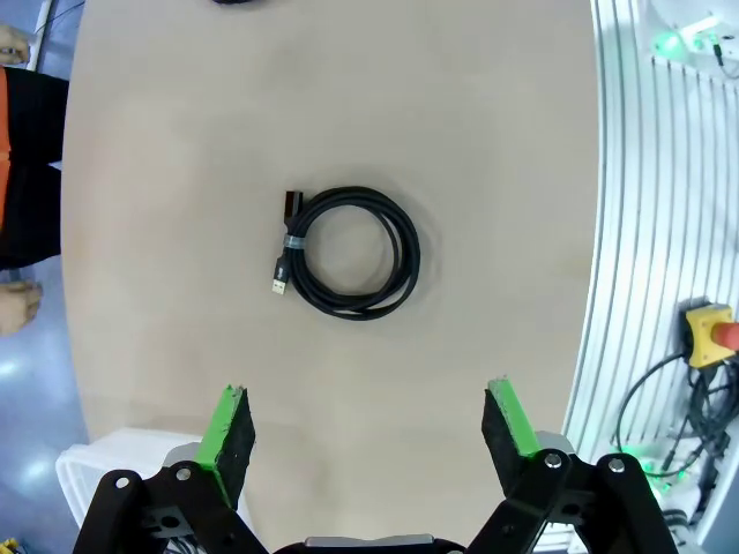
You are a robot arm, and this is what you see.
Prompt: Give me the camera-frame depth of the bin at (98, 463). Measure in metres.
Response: 0.332m

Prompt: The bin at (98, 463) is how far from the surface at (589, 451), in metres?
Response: 0.659m

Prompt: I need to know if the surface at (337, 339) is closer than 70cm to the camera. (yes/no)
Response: yes

